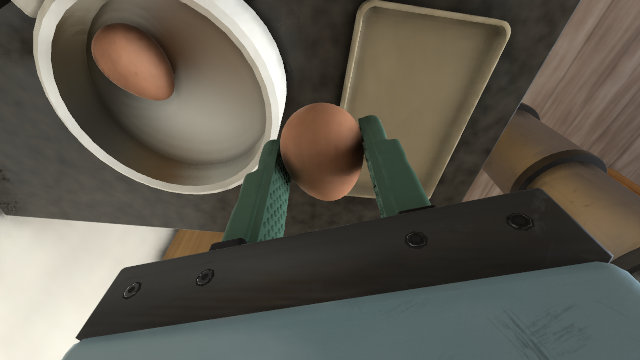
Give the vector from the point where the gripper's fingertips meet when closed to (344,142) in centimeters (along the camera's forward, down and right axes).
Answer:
(-2.9, 0.3, 0.9)

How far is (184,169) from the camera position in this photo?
26.8cm

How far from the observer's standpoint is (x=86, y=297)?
1.800 ft

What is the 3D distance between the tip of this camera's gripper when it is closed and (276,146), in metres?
0.027

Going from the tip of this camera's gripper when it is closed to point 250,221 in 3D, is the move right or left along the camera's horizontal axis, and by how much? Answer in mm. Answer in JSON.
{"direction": "left", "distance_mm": 27}

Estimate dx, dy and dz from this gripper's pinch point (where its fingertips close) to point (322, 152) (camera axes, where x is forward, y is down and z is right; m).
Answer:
(-0.031, 0.008, -0.001)

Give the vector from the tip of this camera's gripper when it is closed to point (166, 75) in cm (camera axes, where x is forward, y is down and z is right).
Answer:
(5.0, -5.7, -11.6)

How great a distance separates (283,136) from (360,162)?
4.0cm

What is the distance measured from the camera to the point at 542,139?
0.476 metres

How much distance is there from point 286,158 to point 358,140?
0.116 ft

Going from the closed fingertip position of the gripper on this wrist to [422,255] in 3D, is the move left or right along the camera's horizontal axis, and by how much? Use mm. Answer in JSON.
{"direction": "right", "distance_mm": 19}

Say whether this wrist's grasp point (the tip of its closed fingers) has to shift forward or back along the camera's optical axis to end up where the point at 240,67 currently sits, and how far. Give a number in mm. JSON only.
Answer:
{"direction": "forward", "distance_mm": 70}

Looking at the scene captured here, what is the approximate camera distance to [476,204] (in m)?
0.062

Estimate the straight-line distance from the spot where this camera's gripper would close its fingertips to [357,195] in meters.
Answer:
0.189

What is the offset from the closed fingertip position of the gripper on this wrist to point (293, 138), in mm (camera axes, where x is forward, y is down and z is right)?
(-28, 1, -14)

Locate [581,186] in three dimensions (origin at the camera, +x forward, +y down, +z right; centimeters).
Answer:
(39.6, 0.9, 38.2)

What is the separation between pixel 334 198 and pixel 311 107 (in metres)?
0.049

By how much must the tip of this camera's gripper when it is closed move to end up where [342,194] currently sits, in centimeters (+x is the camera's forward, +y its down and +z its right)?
(-0.8, 2.8, 1.0)

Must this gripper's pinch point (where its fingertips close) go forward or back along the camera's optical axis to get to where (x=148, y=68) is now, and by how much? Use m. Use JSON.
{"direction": "forward", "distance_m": 0.038}

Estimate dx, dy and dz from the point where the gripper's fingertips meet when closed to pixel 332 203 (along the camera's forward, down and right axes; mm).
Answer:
(214, 52, 15)
